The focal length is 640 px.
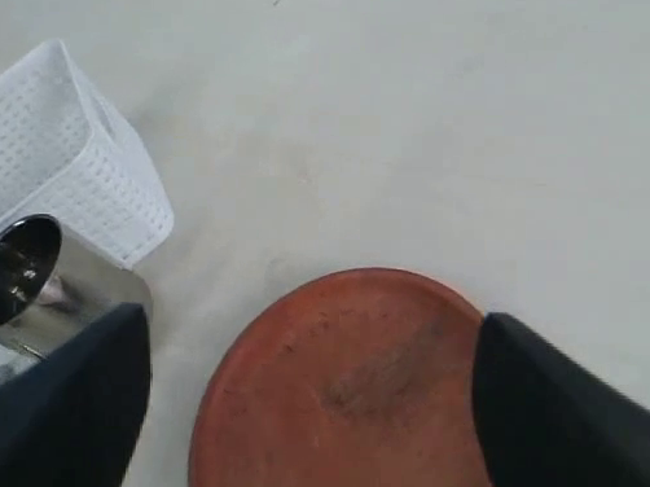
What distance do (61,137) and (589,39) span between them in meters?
0.370

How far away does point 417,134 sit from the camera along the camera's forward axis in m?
0.356

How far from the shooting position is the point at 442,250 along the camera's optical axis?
12.40 inches

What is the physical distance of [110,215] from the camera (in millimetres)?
381

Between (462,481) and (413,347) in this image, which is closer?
(462,481)

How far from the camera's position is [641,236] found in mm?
276

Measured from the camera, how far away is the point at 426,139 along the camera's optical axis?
1.154 ft

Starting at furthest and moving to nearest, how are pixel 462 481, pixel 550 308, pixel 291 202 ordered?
pixel 291 202, pixel 550 308, pixel 462 481

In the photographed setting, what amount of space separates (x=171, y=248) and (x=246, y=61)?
156mm

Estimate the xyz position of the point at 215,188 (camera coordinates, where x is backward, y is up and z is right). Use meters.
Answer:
(-0.411, 0.036, -0.071)

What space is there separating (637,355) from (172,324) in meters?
0.237

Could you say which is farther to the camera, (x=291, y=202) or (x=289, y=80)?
(x=289, y=80)

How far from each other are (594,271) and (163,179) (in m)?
0.284

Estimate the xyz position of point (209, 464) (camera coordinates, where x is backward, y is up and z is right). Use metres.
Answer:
(-0.297, -0.099, -0.053)

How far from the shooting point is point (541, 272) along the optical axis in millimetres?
288

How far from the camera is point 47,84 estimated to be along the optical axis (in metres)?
0.447

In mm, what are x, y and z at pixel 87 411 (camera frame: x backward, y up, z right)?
(-91, -23, -33)

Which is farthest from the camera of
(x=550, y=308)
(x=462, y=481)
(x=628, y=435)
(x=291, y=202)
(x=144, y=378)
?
(x=291, y=202)

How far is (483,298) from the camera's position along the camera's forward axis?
29.4cm

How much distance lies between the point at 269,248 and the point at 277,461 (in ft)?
0.398

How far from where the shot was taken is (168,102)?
484 mm

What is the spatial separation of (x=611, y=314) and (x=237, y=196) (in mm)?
223

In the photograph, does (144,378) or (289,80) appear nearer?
(144,378)
